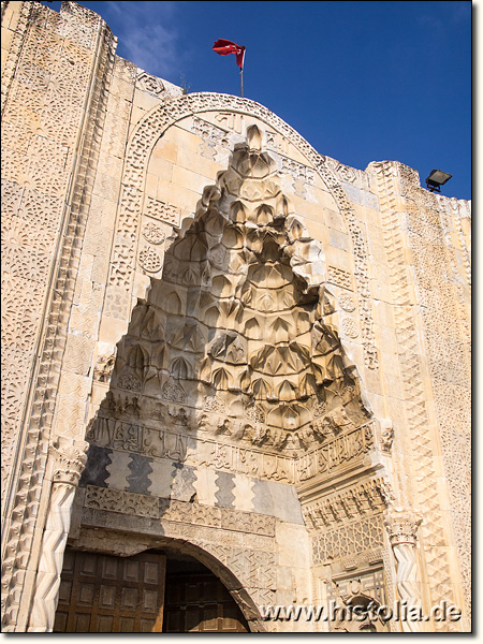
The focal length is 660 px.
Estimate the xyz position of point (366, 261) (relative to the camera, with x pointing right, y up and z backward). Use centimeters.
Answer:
(158, 77, -831)

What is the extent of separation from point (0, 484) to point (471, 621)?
4567 mm

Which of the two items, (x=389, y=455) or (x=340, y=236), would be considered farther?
(x=340, y=236)

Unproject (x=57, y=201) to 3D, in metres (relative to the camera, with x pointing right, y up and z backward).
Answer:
(-1.69, 1.11, -6.04)

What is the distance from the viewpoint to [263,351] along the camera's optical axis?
27.1 feet

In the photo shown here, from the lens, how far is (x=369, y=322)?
7797 mm

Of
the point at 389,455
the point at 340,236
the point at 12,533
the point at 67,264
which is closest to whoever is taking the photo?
the point at 12,533

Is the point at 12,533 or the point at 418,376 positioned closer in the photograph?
the point at 12,533

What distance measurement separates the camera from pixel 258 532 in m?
7.48

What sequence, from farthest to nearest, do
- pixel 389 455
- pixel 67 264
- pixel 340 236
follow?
pixel 340 236, pixel 389 455, pixel 67 264

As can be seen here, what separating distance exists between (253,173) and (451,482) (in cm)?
431

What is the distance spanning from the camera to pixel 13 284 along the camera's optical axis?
5508 mm

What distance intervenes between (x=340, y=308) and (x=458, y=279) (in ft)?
7.09

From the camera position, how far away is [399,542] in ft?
21.6

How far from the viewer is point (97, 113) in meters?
6.82

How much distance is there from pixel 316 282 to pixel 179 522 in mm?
3058

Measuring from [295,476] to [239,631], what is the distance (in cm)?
190

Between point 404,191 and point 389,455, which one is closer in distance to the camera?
point 389,455

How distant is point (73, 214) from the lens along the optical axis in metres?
6.16

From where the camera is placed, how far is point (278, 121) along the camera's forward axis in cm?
843

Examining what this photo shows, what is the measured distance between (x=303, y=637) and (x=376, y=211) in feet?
17.4

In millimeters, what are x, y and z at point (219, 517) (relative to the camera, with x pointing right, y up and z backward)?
(-243, -2166, -7266)

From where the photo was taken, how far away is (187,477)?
7.34 meters
